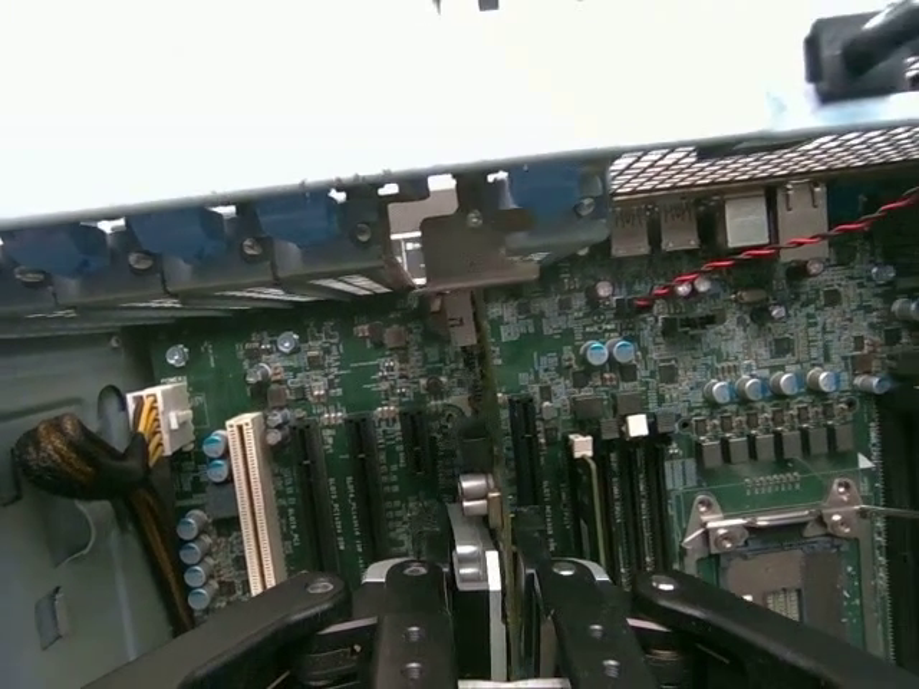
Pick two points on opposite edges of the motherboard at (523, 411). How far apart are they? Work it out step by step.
Physical size ≈ 26.8 cm
Opposite edges: (189, 393), (879, 432)
Apparent size = √((879 − 189)² + (432 − 393)²) = 691 px
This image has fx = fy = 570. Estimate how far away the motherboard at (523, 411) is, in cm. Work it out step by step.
Depth = focal length × physical size ÷ apparent size = 570 × 26.8 ÷ 691 = 22.1 cm
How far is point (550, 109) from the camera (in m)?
0.06
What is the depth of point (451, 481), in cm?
21.7
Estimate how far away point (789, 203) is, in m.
0.18
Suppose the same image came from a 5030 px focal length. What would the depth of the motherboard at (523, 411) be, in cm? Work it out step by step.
Depth = focal length × physical size ÷ apparent size = 5030 × 26.8 ÷ 691 = 195.1 cm
